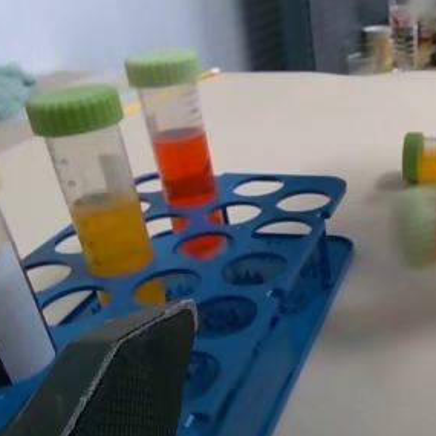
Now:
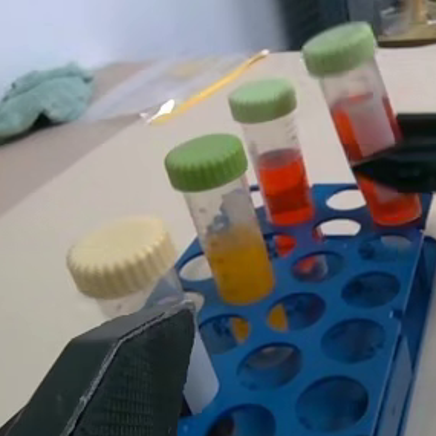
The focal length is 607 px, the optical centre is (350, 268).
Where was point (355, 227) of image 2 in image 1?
[255, 212]
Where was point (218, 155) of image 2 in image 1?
[83, 98]
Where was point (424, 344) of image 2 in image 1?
[318, 343]
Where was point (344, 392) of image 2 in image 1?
[198, 370]
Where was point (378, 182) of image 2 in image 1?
moved
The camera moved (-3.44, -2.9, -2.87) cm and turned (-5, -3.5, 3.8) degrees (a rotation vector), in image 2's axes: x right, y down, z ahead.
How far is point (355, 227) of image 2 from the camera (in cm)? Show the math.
Match in image 1: (255, 212)
Lens distortion: small
Corrected for the turn = (255, 212) rotated by (5, 3.5, -3.8) degrees = (287, 164)
Shift in x = 287 - 355 = -68 px
Pixels from centre = 287 - 350 = -63 px
Depth = (focal length · move right - pixels from centre · move ahead) / shift = (607 · (-3.44) - (-63) · (-2.87)) / (-68) = (-2088.08 - 180.81) / (-68) = -2268.89 / (-68) = 33.4 cm
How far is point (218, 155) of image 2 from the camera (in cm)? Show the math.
Match in image 1: (83, 98)
Lens distortion: small
Corrected for the turn = (83, 98) rotated by (5, 3.5, -3.8) degrees = (107, 62)
Shift in x = 107 - 218 = -111 px
Pixels from centre = 107 - 350 = -243 px
Depth = (focal length · move right - pixels from centre · move ahead) / shift = (607 · (-3.44) - (-243) · (-2.87)) / (-111) = (-2088.08 - 697.41) / (-111) = -2785.49 / (-111) = 25.1 cm
